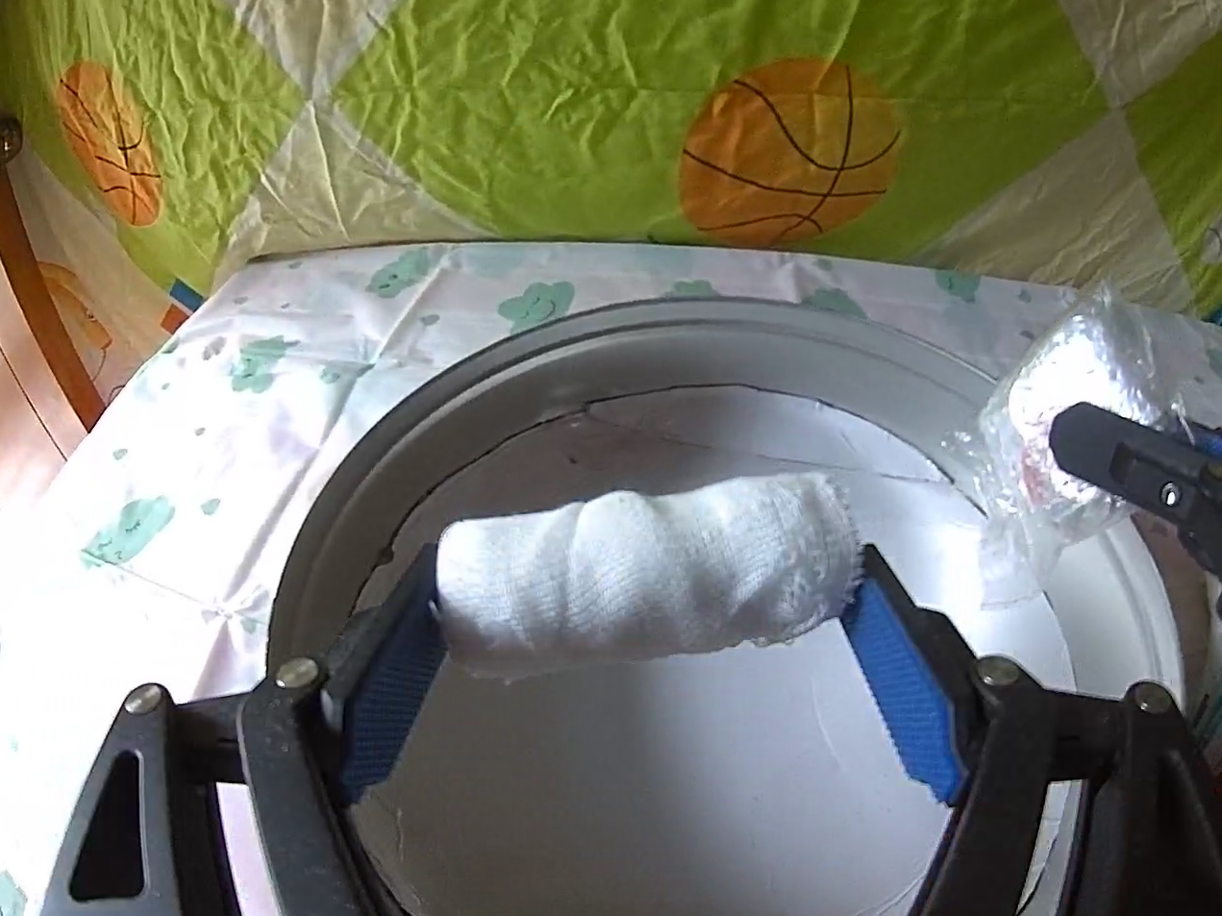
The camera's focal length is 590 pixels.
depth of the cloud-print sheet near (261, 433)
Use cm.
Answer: 26.7 cm.
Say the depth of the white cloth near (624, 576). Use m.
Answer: 0.088 m.
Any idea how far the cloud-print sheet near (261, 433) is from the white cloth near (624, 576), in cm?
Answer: 27.2 cm.
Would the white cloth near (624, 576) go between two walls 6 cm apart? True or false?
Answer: True.
